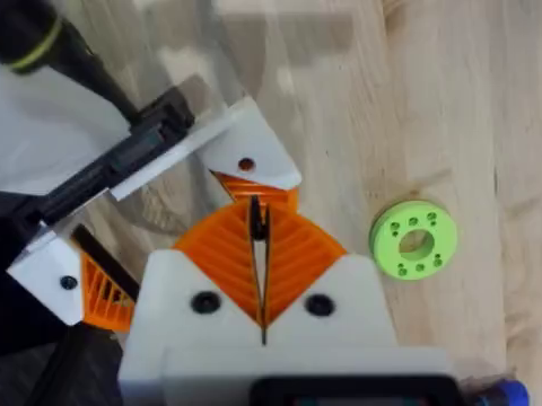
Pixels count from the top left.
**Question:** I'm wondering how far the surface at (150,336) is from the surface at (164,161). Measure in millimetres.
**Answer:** approx. 102 mm

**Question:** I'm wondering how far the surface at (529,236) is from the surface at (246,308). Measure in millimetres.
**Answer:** approx. 445 mm

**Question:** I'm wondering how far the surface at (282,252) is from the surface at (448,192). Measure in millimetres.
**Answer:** approx. 331 mm

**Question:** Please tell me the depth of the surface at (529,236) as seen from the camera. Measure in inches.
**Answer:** approx. 18.7 in

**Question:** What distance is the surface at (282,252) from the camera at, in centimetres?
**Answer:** approx. 16.8 cm

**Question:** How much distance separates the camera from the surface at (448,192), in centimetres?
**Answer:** approx. 44.3 cm

